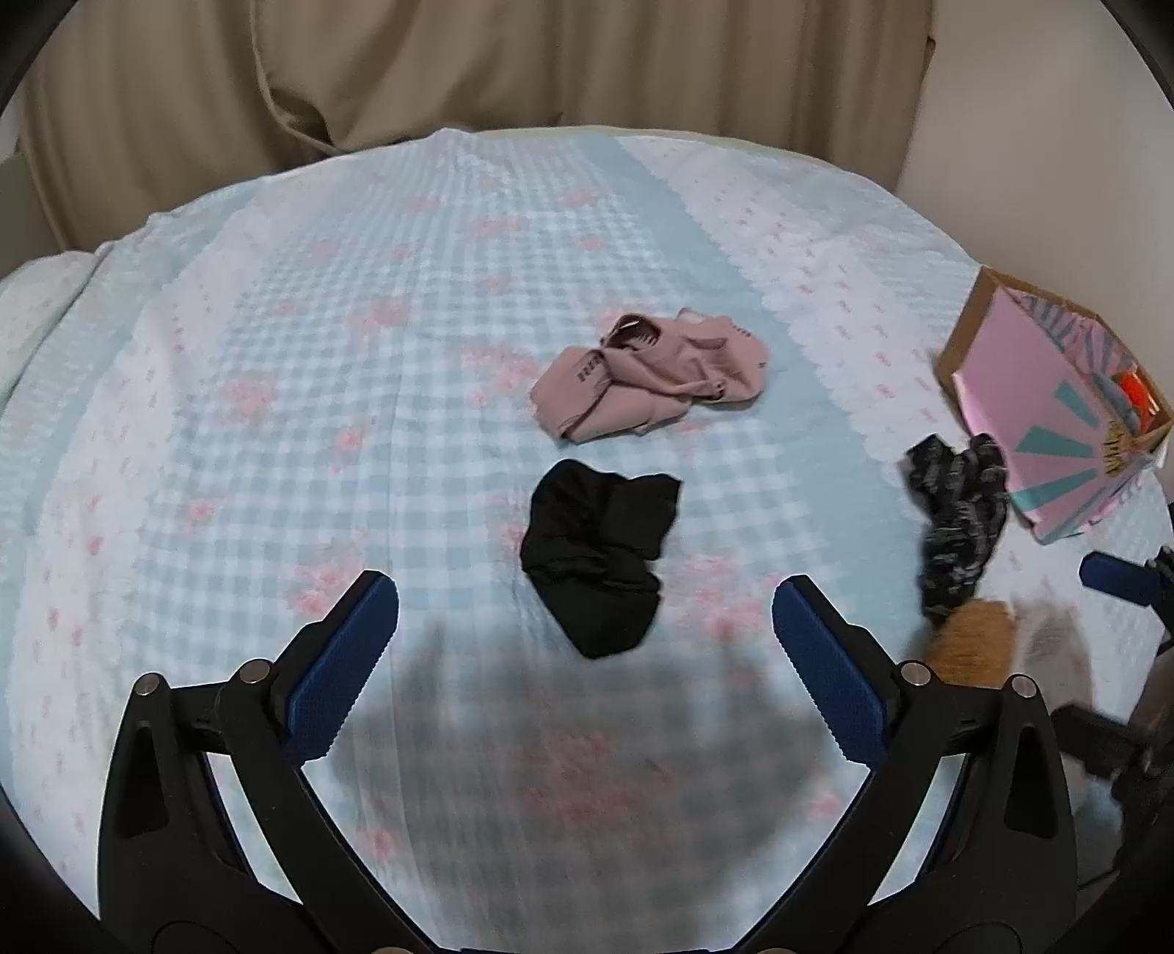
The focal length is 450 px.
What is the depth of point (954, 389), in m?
0.26
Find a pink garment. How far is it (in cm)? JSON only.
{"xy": [650, 369], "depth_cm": 21.9}
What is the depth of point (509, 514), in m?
0.19
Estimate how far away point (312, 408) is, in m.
0.22
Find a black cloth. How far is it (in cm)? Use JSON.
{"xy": [593, 538], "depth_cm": 15.9}
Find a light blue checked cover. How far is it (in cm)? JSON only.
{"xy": [279, 395], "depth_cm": 22.2}
